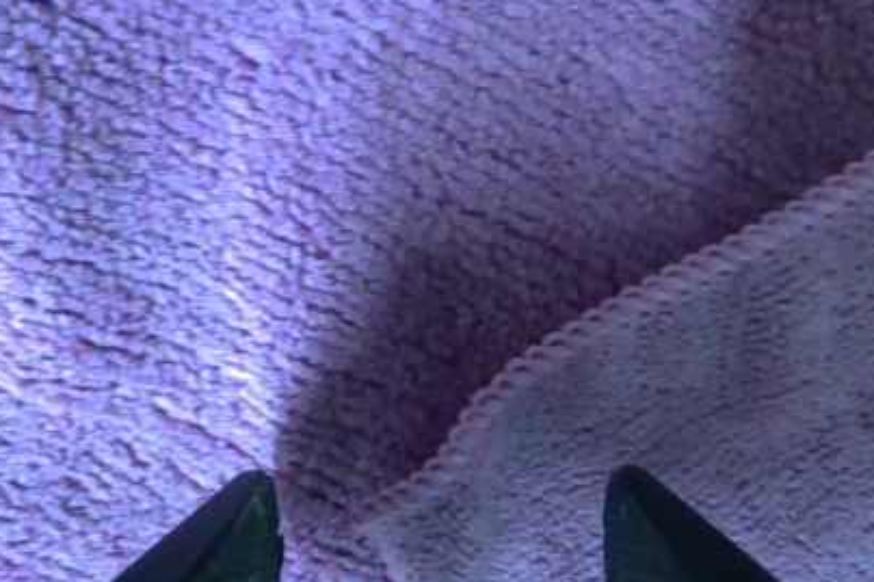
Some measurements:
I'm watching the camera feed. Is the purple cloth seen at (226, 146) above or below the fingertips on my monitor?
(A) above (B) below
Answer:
A
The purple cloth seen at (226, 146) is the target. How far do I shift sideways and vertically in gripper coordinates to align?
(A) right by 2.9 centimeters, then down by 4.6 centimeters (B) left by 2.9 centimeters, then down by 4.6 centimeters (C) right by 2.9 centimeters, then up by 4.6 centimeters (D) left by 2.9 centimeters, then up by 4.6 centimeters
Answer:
D
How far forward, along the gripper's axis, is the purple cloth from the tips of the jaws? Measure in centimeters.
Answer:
2.3 centimeters
